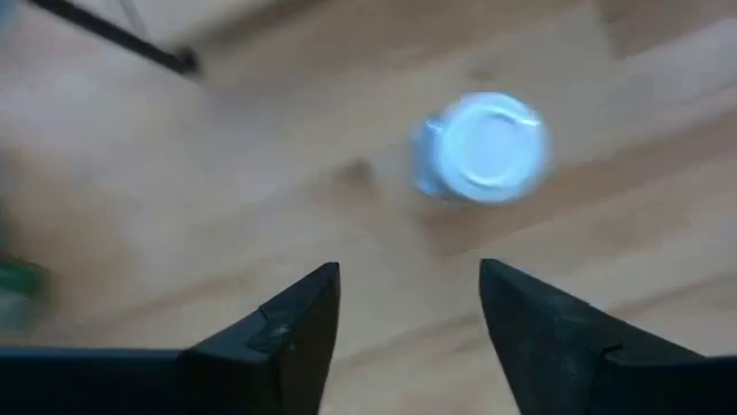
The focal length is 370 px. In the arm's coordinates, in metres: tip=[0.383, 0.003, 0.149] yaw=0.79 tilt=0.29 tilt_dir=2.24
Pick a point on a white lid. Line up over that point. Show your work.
White lid: at (484, 148)
Where the gripper would land: (378, 224)
Gap right in the picture ≈ 0.038 m
Gap up in the picture ≈ 0.042 m
Picture right, in the arm's axes = (cos(yaw), sin(yaw)) = (cos(0.79), sin(0.79)) = (0.704, 0.710)
Picture up, in the arm's axes = (-sin(yaw), cos(yaw)) = (-0.710, 0.704)
Move = gap right × picture right + gap up × picture up = 0.038 × (0.704, 0.710) + 0.042 × (-0.710, 0.704) = (-0.003, 0.057) m
New position = tip + move = (0.383, 0.003) + (-0.003, 0.057) = (0.380, 0.060) m
Distance to move = √((-0.003)² + 0.057²) = 0.057 m
Lined up already (within 0.02 m)? 0.057 ≥ 0.02, so no
